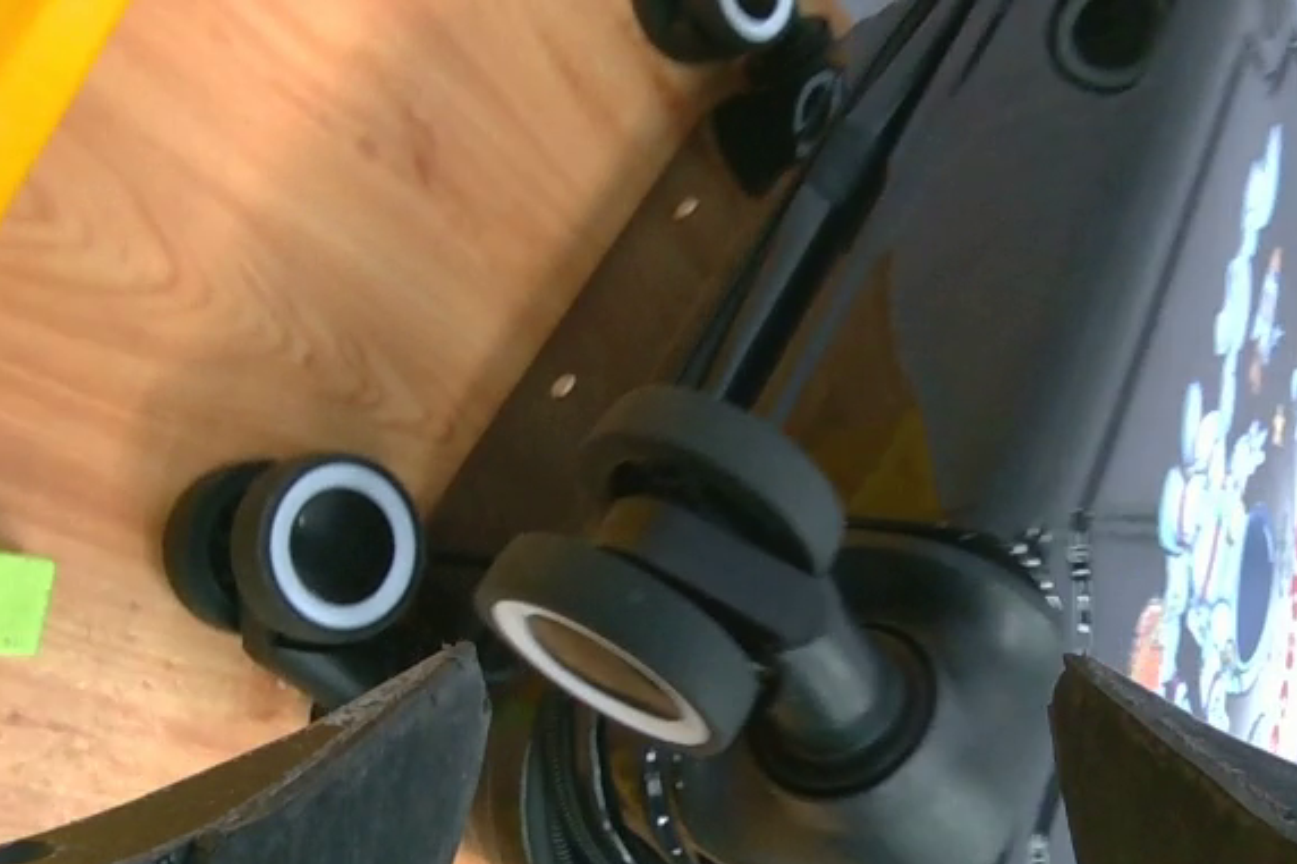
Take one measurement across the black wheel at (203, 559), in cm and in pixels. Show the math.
Physical span: about 4.3 cm
Edge pixels: (192, 613), (223, 467)
Span in the image = sqrt((223 - 192)^2 + (613 - 467)^2) = 149 px
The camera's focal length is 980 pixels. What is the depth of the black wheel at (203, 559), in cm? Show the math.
Depth = focal length * physical span / span in the image = 980 * 4.3 / 149 = 28.3 cm
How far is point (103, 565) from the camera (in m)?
0.267
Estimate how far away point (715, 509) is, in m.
0.186
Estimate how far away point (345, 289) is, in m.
0.316
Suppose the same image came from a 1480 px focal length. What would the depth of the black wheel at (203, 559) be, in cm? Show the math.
Depth = focal length * physical span / span in the image = 1480 * 4.3 / 149 = 42.7 cm
